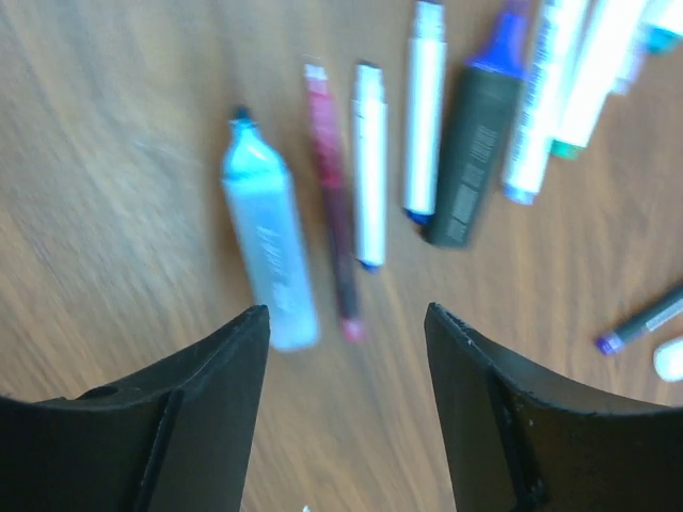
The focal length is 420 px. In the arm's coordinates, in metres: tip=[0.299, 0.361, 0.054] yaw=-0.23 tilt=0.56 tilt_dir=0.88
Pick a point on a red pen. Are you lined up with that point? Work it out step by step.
Red pen: at (321, 109)
Going straight down, the gripper lands at: (320, 266)
Offset right in the image ≈ 0.001 m
Offset up in the image ≈ 0.067 m
Image right, in the arm's axes = (cos(yaw), sin(yaw)) = (cos(-0.23), sin(-0.23)) = (0.974, -0.228)
Image up, in the arm's axes = (-sin(yaw), cos(yaw)) = (0.228, 0.974)
Move = offset right * image right + offset up * image up = 0.001 * (0.974, -0.228) + 0.067 * (0.228, 0.974) = (0.016, 0.065) m
Goal = tip + move = (0.299, 0.361) + (0.016, 0.065) = (0.315, 0.426) m
Length of the move = sqrt(0.016^2 + 0.065^2) = 0.067 m
Lined up (within 0.02 m)? 0.067 >= 0.02, so no
